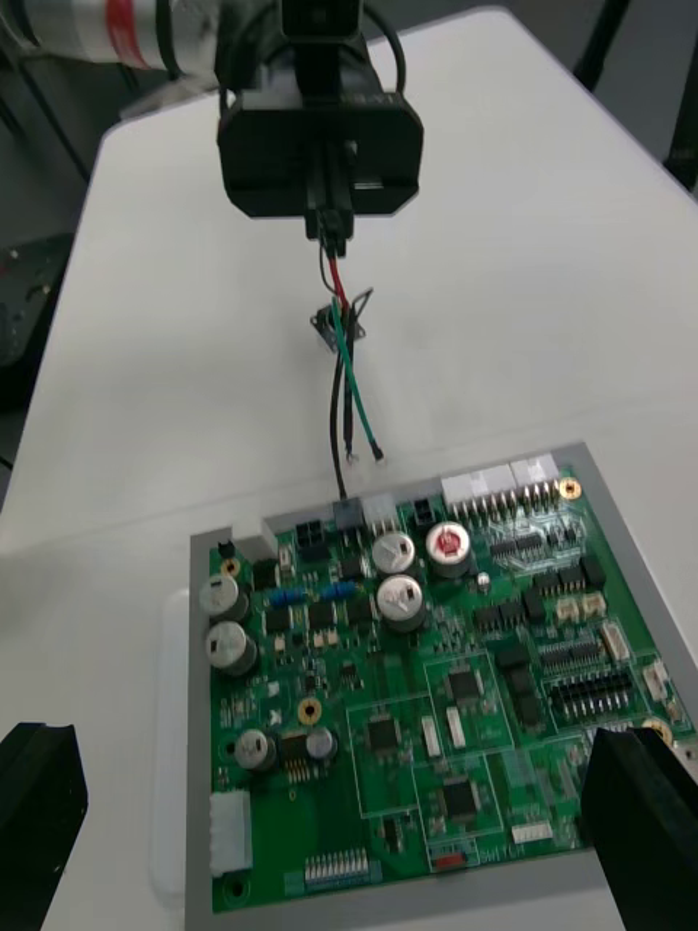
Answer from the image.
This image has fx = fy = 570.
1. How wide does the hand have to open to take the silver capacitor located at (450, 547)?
~17 mm
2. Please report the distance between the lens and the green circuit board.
~205 mm
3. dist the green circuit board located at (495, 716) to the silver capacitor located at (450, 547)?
~64 mm
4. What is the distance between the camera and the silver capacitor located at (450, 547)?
~229 mm
